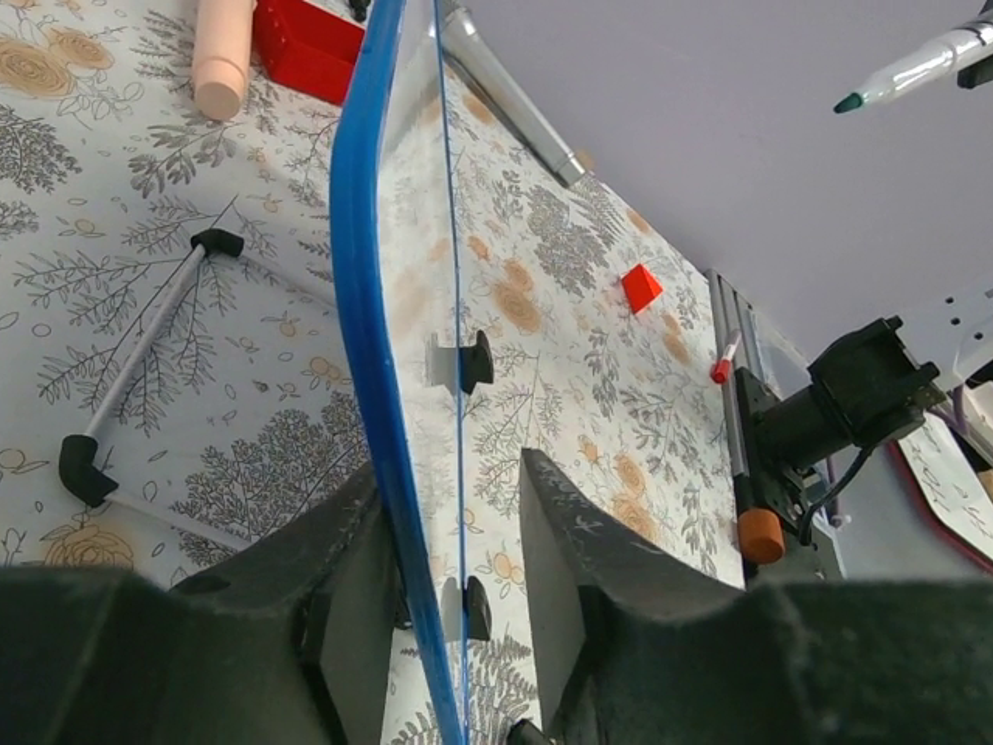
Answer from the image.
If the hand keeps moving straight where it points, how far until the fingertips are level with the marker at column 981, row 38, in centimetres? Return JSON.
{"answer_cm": 8.9}

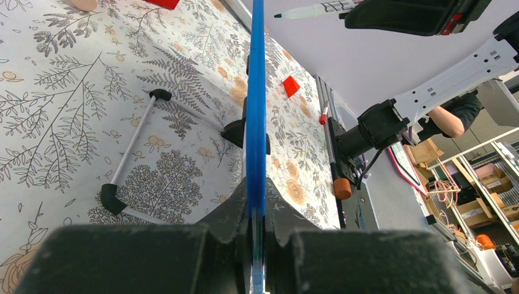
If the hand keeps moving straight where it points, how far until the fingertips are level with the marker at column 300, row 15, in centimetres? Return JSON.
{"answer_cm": 15.7}

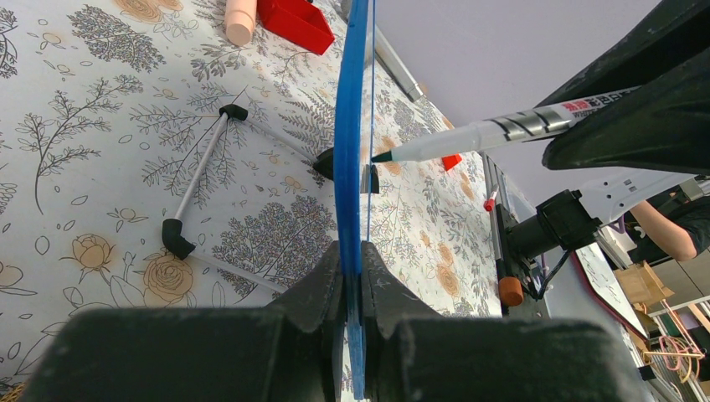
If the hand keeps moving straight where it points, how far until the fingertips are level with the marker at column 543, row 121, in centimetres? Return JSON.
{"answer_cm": 1.6}

